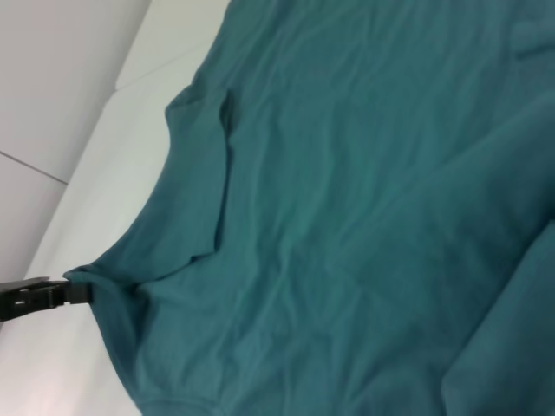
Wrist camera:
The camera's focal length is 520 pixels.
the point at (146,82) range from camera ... 0.78 metres.
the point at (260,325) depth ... 0.33 metres.
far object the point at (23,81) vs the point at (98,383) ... The point at (23,81).
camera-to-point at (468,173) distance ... 0.25 metres.
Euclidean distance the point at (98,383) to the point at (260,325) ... 0.24 metres.
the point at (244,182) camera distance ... 0.43 metres.
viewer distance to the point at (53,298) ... 0.43 metres.
